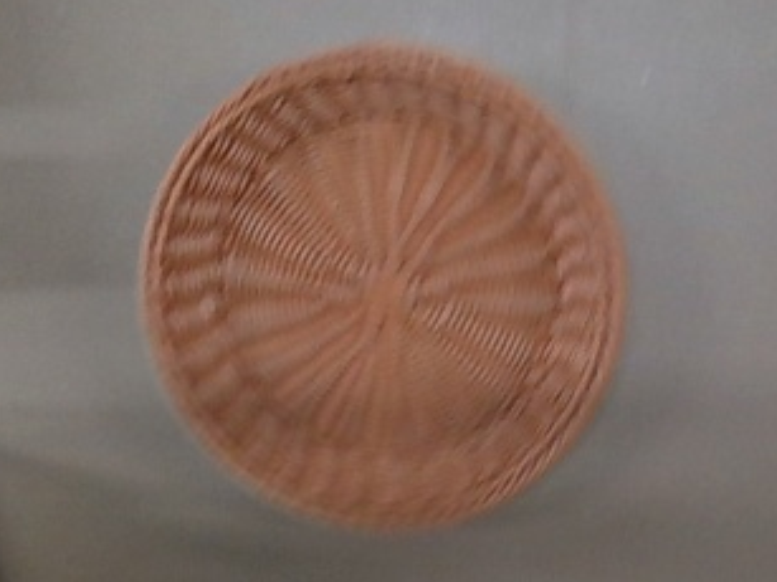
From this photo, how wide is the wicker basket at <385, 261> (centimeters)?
28.8 cm.
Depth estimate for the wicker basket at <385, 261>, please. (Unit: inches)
24.8 in.
